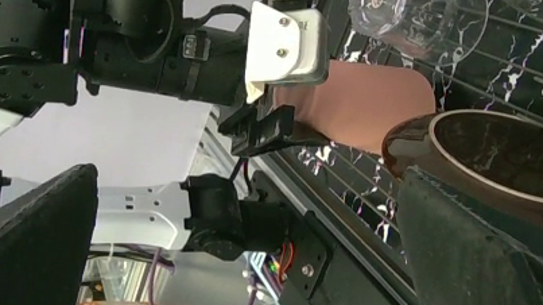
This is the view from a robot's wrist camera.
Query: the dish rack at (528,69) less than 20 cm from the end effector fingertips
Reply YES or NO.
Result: NO
